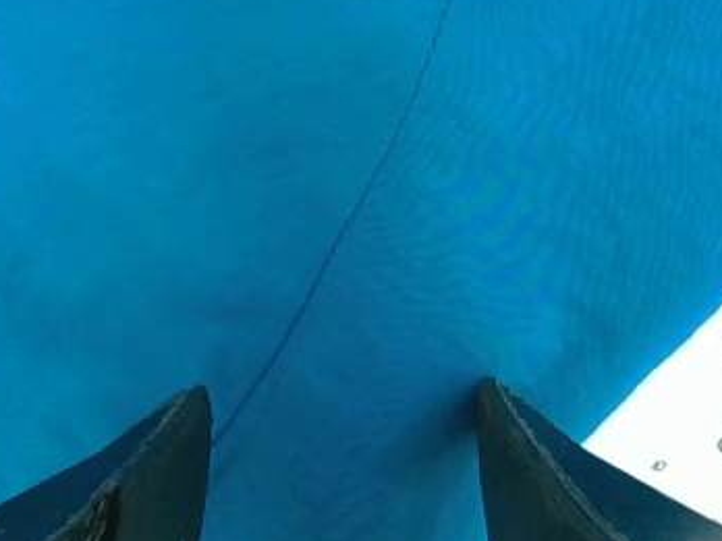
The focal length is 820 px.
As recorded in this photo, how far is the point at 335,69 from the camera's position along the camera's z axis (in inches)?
5.78

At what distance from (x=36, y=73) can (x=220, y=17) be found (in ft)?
0.121

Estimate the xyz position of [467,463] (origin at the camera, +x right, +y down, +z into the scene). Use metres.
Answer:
(0.020, 0.037, 0.153)

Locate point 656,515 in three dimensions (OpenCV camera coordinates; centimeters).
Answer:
(3.2, 2.6, 8.6)

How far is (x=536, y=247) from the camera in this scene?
0.145 m

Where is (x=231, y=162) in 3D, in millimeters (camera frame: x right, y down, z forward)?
(-24, -20, 151)

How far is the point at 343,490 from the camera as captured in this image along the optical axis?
15.5 centimetres

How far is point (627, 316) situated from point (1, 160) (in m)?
0.121

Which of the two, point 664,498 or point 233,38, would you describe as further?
point 233,38

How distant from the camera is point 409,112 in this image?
0.476 ft

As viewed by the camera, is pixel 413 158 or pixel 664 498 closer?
pixel 664 498

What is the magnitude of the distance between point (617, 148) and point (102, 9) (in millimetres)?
95

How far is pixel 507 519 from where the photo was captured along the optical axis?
4.70 inches

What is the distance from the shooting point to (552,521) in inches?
3.66

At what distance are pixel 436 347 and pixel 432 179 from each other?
30 millimetres

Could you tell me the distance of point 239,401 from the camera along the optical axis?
15.5 centimetres

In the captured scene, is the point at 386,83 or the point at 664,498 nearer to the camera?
the point at 664,498

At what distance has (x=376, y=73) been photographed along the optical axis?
0.478ft

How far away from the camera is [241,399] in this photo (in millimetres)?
155

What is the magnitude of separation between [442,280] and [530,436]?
1.60 inches

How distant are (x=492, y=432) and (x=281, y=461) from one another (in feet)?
0.149
